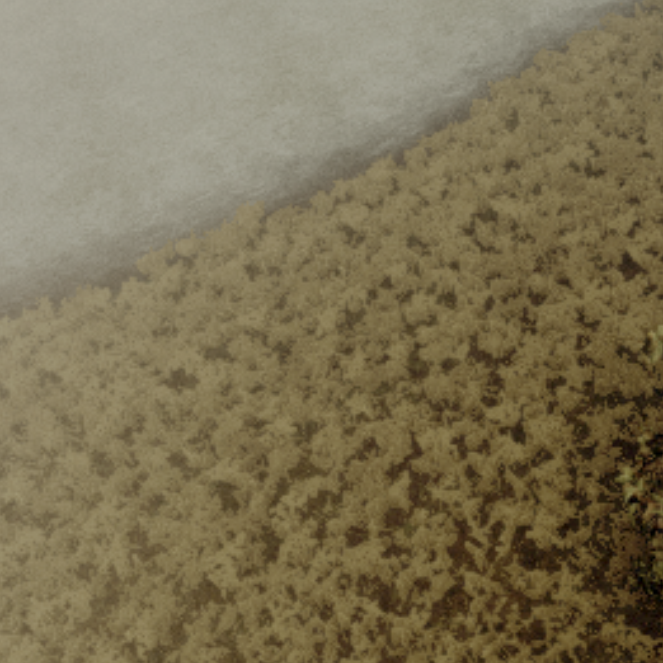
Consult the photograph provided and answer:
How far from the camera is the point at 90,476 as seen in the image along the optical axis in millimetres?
14203

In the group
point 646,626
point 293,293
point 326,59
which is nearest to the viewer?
point 646,626

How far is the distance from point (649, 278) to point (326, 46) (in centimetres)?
1119

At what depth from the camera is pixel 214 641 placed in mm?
12099

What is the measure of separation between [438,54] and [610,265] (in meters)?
7.91

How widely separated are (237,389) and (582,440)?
5.65 metres

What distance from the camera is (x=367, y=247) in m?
15.5

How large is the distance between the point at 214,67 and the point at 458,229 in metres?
10.1

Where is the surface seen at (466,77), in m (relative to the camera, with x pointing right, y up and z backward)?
(3.10, 5.85, -17.75)

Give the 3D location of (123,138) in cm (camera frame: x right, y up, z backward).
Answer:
(-521, 497, -2043)

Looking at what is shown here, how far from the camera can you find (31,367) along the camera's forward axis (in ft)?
52.2

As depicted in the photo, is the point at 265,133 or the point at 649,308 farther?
the point at 265,133

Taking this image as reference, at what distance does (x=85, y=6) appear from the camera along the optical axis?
25531mm

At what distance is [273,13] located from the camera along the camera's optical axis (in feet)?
72.7

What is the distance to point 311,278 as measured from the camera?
48.9ft

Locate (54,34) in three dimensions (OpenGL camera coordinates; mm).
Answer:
(-8577, 9355, -24862)

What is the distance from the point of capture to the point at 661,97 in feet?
49.6

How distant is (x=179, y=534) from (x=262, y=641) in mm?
2150

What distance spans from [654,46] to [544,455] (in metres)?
9.11

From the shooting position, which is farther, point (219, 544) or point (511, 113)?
point (511, 113)

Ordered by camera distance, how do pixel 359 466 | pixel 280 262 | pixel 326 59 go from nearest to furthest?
pixel 359 466 → pixel 280 262 → pixel 326 59

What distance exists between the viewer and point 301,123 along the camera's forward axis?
18689 millimetres

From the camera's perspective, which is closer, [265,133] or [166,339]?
[166,339]
